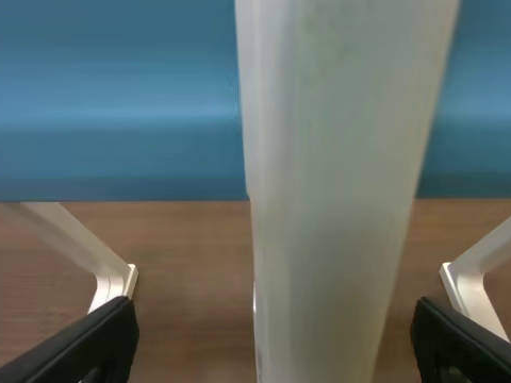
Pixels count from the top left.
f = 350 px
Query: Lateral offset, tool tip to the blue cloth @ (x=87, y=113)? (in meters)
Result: Left by 0.041 m.
